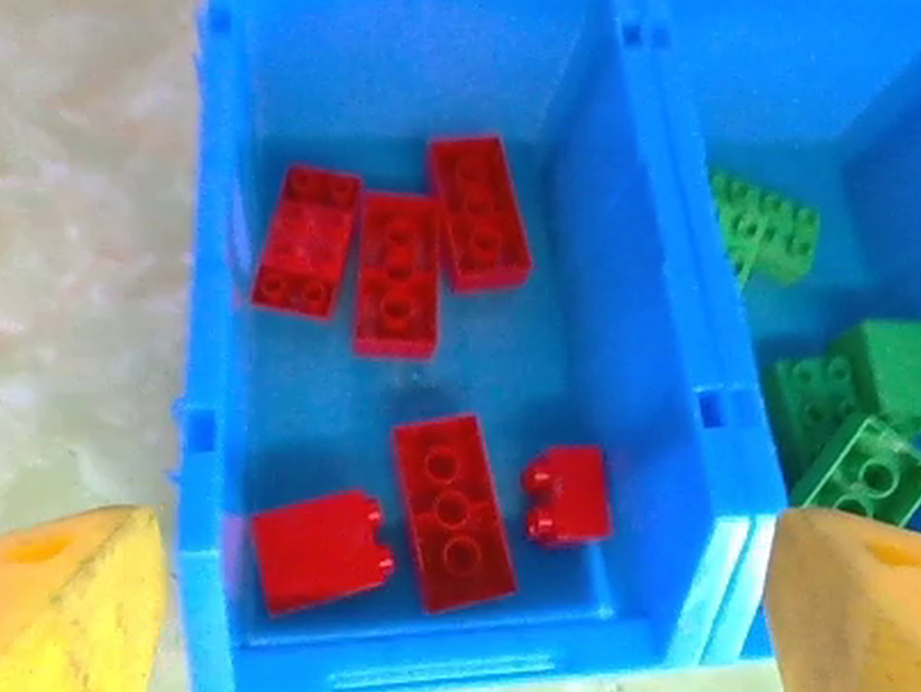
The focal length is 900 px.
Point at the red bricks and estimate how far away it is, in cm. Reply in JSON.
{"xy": [450, 509], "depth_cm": 32.2}
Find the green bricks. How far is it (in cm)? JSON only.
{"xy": [867, 376], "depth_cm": 36.1}
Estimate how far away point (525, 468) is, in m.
0.335
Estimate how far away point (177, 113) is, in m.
0.406
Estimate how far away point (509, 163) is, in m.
0.412
